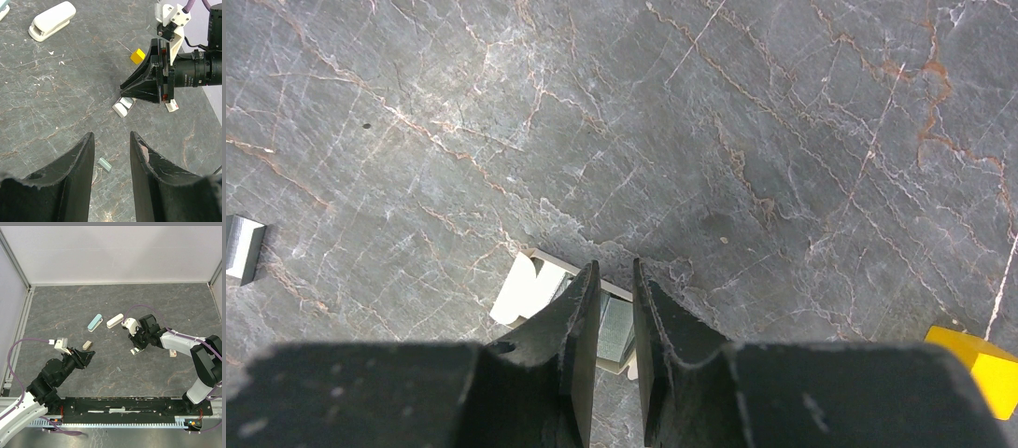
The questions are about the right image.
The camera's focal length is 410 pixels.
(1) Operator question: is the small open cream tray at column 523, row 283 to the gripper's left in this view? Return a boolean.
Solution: true
